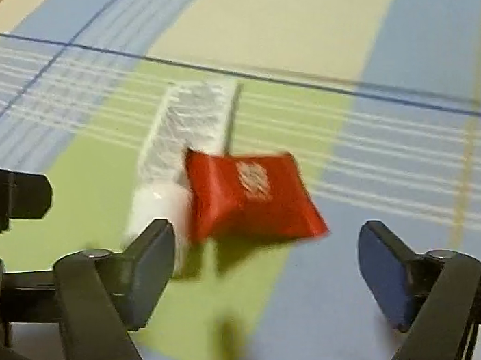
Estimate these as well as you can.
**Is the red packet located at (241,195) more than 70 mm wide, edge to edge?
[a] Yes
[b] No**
[b]

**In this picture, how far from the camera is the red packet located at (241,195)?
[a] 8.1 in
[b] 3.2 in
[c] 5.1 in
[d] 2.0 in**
[a]

